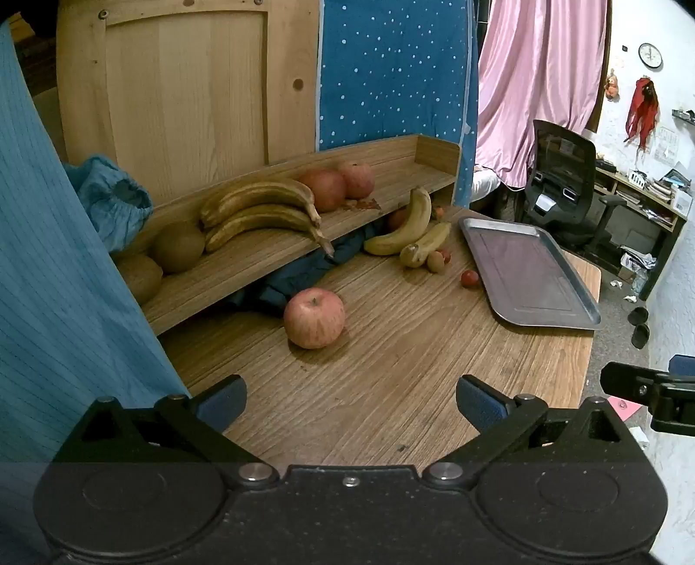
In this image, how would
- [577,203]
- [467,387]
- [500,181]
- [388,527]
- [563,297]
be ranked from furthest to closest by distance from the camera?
1. [500,181]
2. [577,203]
3. [563,297]
4. [467,387]
5. [388,527]

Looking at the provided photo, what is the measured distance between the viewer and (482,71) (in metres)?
1.920

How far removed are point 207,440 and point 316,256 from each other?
0.345 metres

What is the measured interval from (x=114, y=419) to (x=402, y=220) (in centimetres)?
48.9

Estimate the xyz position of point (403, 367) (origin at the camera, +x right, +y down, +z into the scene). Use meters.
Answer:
(0.056, 0.071, 0.333)

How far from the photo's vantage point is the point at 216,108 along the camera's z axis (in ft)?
1.062

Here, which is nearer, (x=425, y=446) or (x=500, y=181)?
(x=425, y=446)

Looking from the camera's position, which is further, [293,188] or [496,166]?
[496,166]

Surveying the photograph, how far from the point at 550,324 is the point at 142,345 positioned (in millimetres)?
464

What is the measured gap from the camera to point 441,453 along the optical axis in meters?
0.255

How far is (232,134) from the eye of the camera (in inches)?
14.22

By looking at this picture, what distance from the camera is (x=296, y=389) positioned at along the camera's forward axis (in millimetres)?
304

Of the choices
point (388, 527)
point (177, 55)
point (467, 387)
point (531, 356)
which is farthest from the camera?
point (531, 356)

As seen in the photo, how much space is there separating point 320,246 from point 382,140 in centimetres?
32.0

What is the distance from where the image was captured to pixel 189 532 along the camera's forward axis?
0.128ft

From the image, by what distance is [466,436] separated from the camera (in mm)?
267

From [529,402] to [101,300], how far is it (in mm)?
277

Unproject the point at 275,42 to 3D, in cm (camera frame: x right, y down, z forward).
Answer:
(-9.7, -33.4, 31.8)

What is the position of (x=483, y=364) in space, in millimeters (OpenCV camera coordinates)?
(148, 72, 336)

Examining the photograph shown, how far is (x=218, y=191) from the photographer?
0.351 m

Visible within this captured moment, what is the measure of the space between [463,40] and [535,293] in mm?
586

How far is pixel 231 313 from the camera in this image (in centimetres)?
38.2
